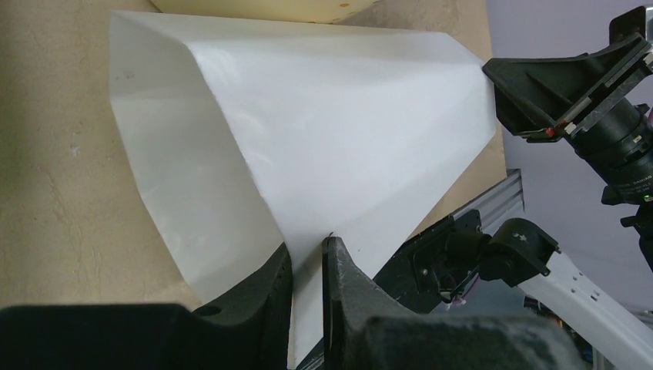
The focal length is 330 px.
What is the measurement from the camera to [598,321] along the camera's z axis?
1.328ft

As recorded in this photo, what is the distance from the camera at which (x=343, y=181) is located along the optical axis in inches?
6.26

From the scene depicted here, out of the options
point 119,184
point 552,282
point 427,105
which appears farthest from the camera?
point 552,282

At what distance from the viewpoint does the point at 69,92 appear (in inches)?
9.89

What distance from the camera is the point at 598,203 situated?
62.2 centimetres

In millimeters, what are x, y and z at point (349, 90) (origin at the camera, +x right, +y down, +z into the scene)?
(9, -50, 170)

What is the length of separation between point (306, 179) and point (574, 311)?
45.1cm

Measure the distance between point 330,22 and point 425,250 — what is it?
0.375 metres

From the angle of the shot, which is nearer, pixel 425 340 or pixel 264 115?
pixel 425 340

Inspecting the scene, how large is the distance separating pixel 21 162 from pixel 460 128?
326mm

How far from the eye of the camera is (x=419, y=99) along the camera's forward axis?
216 mm

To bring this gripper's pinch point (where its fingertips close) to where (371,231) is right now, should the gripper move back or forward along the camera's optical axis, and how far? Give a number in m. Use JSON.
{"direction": "forward", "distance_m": 0.026}

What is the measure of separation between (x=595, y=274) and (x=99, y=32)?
0.882 metres

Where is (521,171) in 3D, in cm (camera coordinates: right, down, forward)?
(41.1, -3.6, 71.0)

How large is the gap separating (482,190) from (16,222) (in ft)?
2.150

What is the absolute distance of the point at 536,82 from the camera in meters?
0.290

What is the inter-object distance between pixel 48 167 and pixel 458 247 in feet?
1.671

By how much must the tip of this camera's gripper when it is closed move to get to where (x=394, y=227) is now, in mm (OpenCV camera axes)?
(45, -2, 45)

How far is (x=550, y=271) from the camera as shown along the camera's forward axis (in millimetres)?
422

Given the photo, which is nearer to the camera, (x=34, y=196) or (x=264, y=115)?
(x=264, y=115)

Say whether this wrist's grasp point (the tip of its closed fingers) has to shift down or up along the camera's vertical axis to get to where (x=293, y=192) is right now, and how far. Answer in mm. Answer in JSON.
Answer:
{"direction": "up", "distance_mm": 23}

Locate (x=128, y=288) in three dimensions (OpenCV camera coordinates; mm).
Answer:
(-172, 85, 279)

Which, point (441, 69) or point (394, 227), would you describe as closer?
point (394, 227)

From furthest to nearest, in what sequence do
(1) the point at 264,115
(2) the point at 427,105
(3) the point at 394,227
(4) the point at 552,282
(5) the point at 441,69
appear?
(4) the point at 552,282, (5) the point at 441,69, (2) the point at 427,105, (3) the point at 394,227, (1) the point at 264,115

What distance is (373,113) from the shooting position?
0.593ft

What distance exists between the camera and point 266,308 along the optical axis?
75 millimetres

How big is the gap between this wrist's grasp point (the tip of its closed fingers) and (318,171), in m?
0.033
